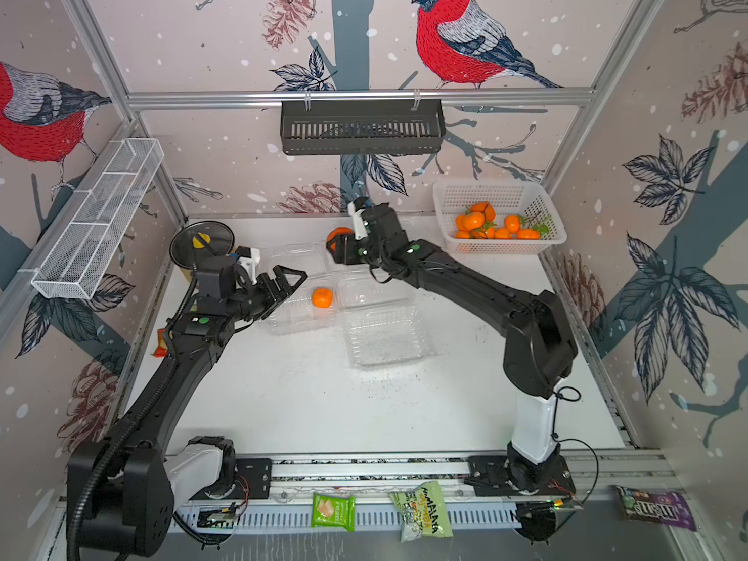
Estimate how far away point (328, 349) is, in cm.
93.6
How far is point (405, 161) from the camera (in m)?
1.133
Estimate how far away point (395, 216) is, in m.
0.688
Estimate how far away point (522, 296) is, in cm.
53.2
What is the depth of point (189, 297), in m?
0.626
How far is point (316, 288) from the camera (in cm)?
101.2
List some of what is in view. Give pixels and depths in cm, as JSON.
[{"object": "reddish orange right container", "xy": [486, 208], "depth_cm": 114.3}, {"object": "black hanging wire basket", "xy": [405, 126], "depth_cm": 95.6}]
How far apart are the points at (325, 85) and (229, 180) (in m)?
0.435
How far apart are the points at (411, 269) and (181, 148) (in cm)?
81.3
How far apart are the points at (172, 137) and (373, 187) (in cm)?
62.1
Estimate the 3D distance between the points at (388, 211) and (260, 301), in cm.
29.8
